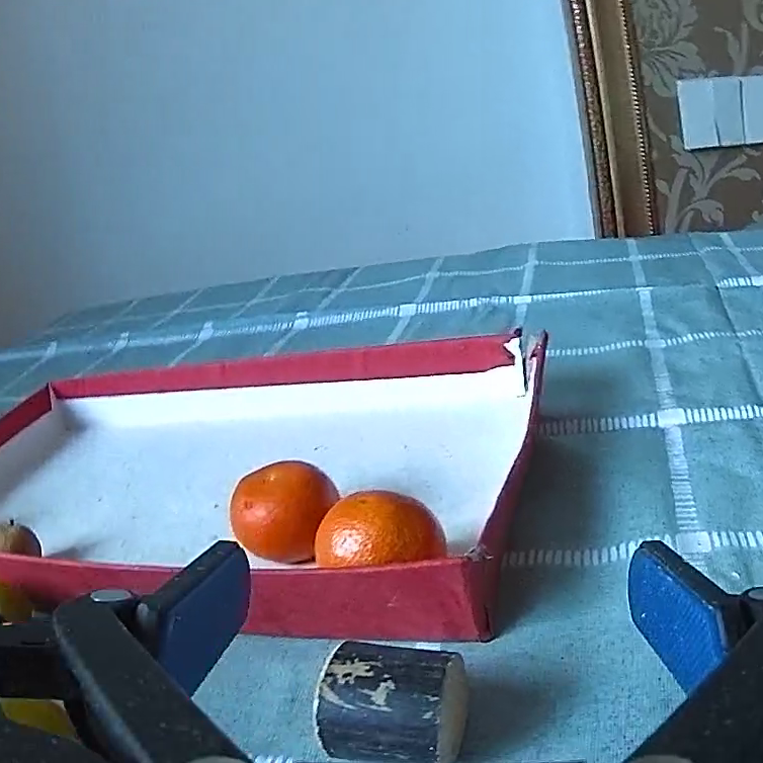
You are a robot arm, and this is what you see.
Work out how long the tangerine seen at (377,527) is. In metres, please. Reply in plain English. Maybe 0.04 meters.
distance from camera to the tangerine seen at (377,527), in metres? Reply in plain English. I'd say 0.24 meters.
Say which is more distant from the camera: the dark cylindrical chunk seen at (389,705) or the box seen at (124,468). Reply in plain English. The box, I'd say.
